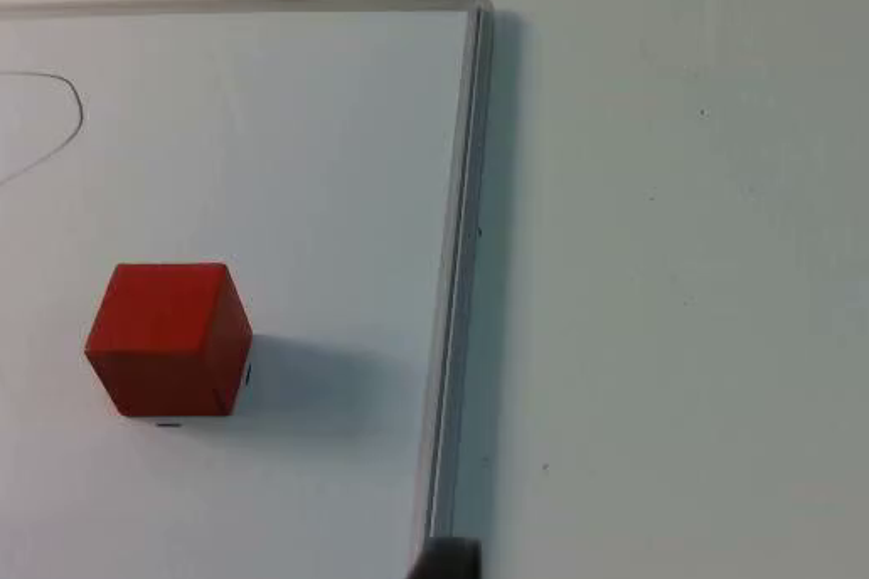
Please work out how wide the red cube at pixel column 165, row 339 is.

Close to 2.9in.

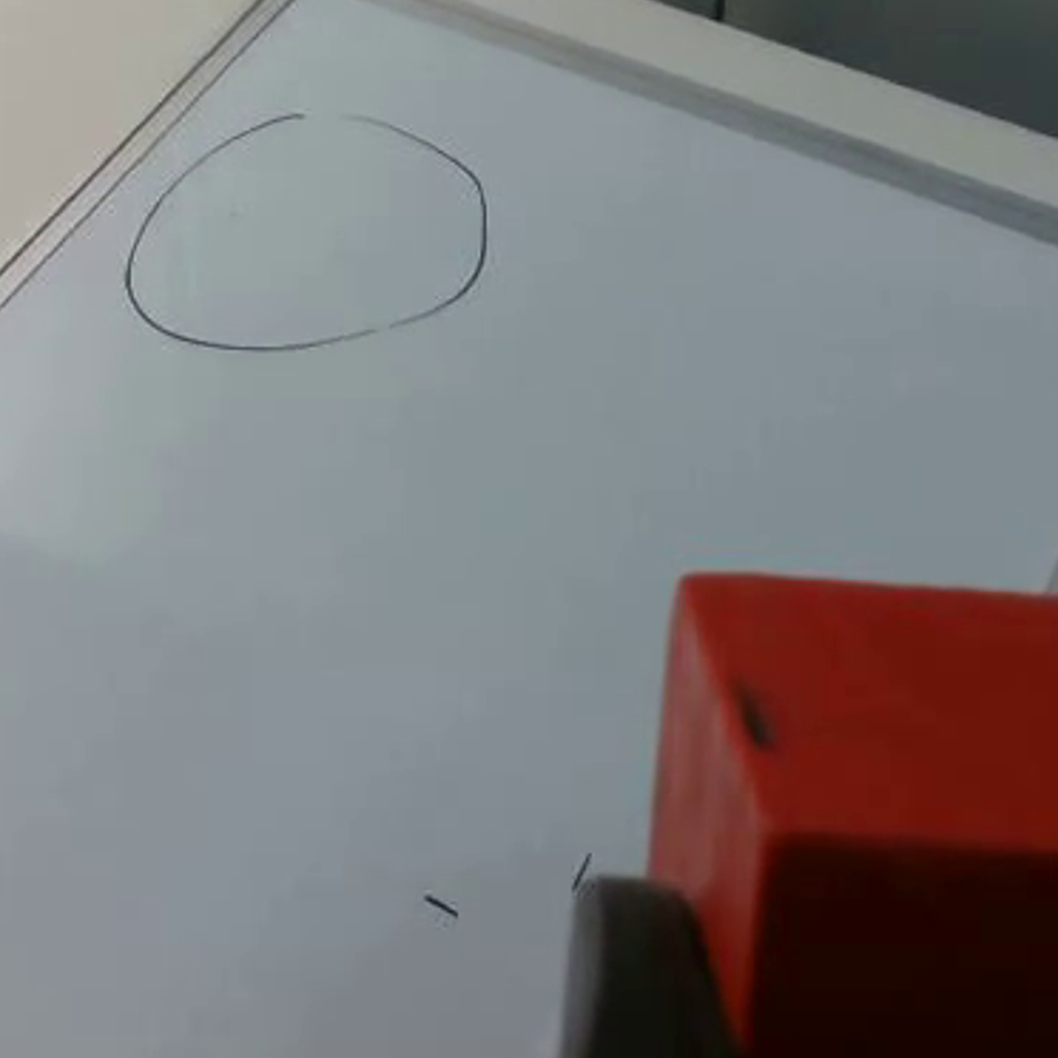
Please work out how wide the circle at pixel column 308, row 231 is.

Close to 5.1in.

